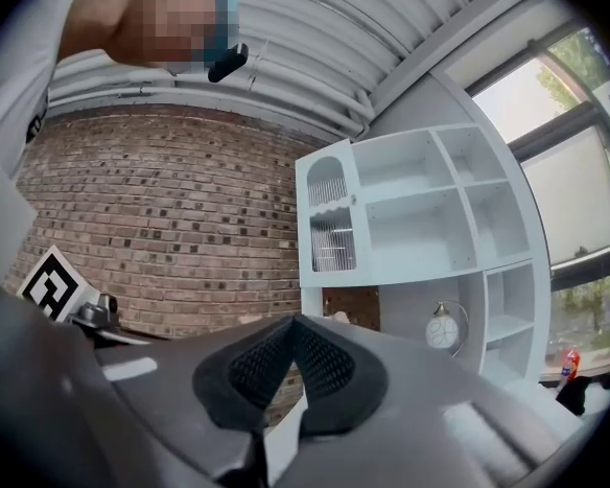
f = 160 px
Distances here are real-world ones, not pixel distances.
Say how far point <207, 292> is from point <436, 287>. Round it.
Roughly 132 cm in a straight line.

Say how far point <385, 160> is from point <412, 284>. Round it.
Roughly 84 cm in a straight line.

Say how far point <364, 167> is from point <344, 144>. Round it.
Roughly 23 cm in a straight line.

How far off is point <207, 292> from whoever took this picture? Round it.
Its depth is about 68 cm.

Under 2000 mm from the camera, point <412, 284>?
Yes

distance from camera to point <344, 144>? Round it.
67 cm or so.

